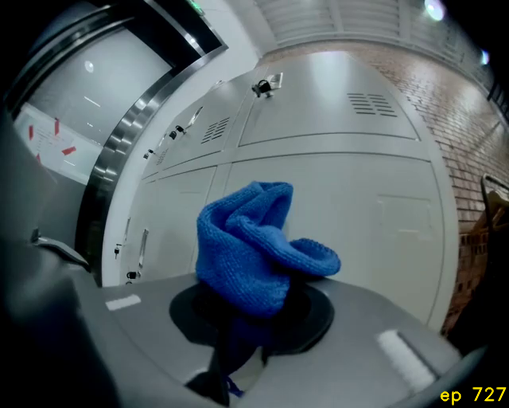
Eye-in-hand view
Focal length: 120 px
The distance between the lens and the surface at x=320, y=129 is 5.0 in.
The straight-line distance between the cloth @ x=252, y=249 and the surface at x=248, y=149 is 5.8 in.
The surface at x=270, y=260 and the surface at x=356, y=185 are 4.1 in apart.
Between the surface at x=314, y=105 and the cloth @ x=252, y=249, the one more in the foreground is the cloth @ x=252, y=249.
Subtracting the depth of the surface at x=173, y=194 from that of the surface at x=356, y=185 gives -5.2 in.
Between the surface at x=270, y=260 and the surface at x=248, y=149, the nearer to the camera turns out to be the surface at x=270, y=260.
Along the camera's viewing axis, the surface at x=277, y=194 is 3.6 in out.
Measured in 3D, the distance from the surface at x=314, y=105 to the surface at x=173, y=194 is 12.0 in.
